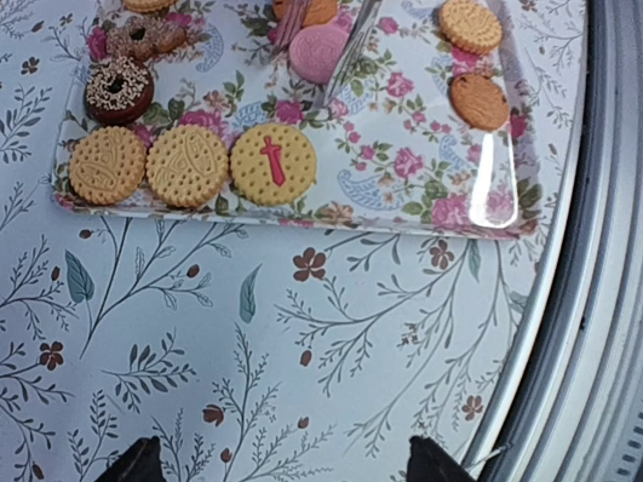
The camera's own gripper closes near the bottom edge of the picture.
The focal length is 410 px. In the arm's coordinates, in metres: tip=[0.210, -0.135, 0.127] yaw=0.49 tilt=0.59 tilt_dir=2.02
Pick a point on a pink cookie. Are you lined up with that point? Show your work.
Pink cookie: at (317, 45)
Spot straight below the gripper: (280, 381)
Offset right in the picture ≈ 0.024 m
Offset up in the picture ≈ 0.205 m
Picture right, in the arm's axes = (cos(yaw), sin(yaw)) = (cos(0.49), sin(0.49)) = (0.882, 0.471)
Picture up, in the arm's axes = (-sin(yaw), cos(yaw)) = (-0.471, 0.882)
Move = offset right × picture right + offset up × picture up = 0.024 × (0.882, 0.471) + 0.205 × (-0.471, 0.882) = (-0.075, 0.192) m
Target = tip + move = (0.210, -0.135) + (-0.075, 0.192) = (0.135, 0.057) m
Length of the move = √((-0.075)² + 0.192²) = 0.206 m
Lined up (within 0.02 m)? 0.206 ≥ 0.02, so no
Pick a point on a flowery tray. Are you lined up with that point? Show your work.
Flowery tray: at (403, 166)
Spot straight below the gripper: (280, 381)
Offset right in the picture ≈ 0.073 m
Offset up in the picture ≈ 0.121 m
Picture right, in the arm's axes = (cos(yaw), sin(yaw)) = (cos(0.49), sin(0.49)) = (0.882, 0.471)
Picture up, in the arm's axes = (-sin(yaw), cos(yaw)) = (-0.471, 0.882)
Move = offset right × picture right + offset up × picture up = 0.073 × (0.882, 0.471) + 0.121 × (-0.471, 0.882) = (0.007, 0.141) m
Target = tip + move = (0.210, -0.135) + (0.007, 0.141) = (0.217, 0.006) m
Length of the move = √(0.007² + 0.141²) = 0.141 m
Lined up (within 0.02 m)? 0.141 ≥ 0.02, so no
